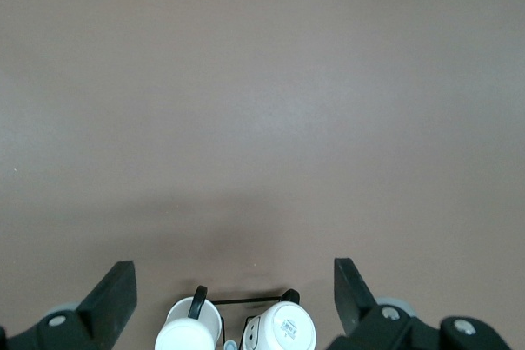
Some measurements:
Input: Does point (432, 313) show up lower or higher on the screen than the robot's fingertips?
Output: lower
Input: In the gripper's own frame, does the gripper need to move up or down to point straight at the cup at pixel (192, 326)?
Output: down
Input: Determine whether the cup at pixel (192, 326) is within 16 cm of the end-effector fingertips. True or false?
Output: false
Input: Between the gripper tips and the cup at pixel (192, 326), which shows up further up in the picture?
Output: the gripper tips
